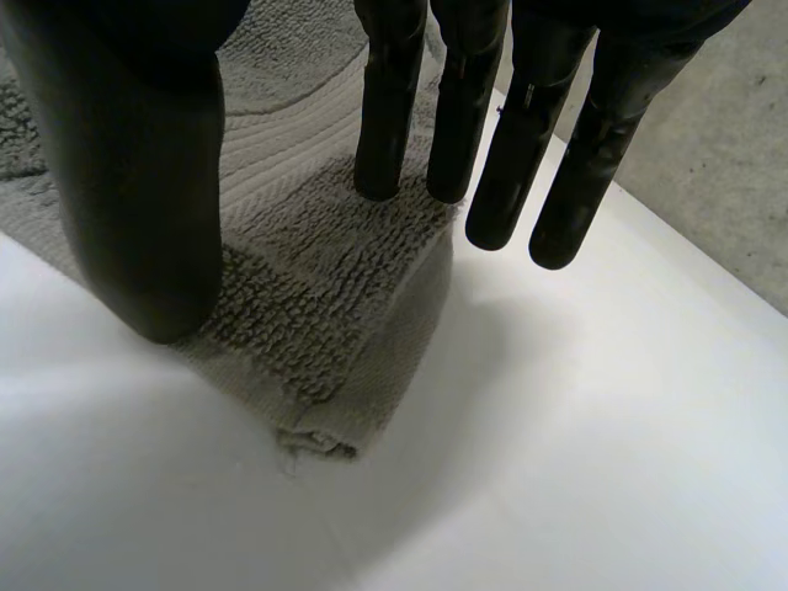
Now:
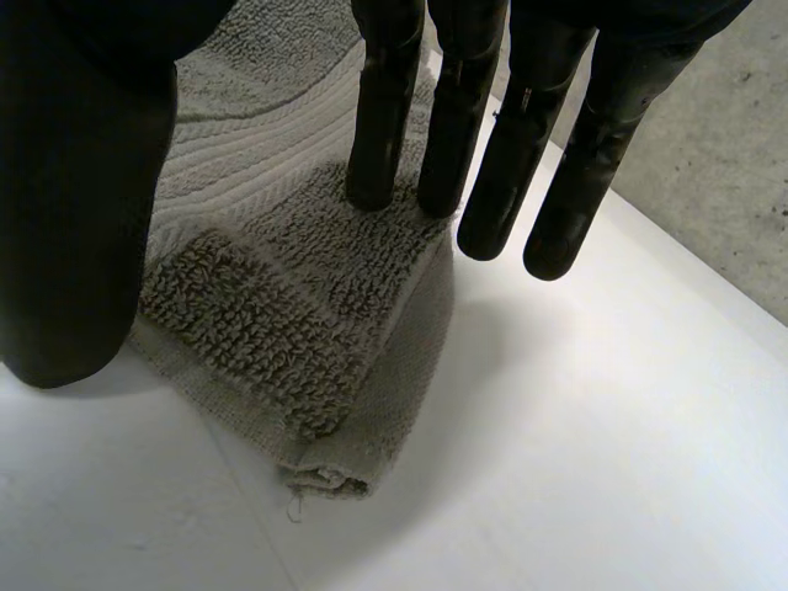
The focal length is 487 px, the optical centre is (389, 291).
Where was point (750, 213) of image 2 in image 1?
[765, 215]
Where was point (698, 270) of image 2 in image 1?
[712, 271]
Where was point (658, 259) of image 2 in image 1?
[670, 259]
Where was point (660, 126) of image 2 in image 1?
[675, 128]
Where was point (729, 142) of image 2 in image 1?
[744, 144]
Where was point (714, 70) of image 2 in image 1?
[729, 73]
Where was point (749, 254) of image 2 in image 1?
[763, 255]
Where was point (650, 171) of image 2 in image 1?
[664, 173]
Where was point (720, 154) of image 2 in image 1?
[735, 156]
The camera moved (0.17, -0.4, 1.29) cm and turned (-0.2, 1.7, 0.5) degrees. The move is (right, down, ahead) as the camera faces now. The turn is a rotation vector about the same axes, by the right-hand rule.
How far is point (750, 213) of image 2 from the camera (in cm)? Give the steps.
Same point in image 1: (765, 215)
Lens distortion: small
Without the rotation = (765, 215) rotated by (0.2, -1.7, -0.5) degrees = (742, 212)
Disparity in x = 742 - 750 = -8 px, too small to triangulate
Estimated depth ≈ 46.9 cm
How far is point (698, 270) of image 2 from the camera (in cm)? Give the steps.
Same point in image 1: (712, 271)
Lens distortion: small
Without the rotation = (712, 271) rotated by (0.2, -1.7, -0.5) degrees = (691, 267)
Disparity in x = 691 - 698 = -7 px, too small to triangulate
Estimated depth ≈ 46.6 cm
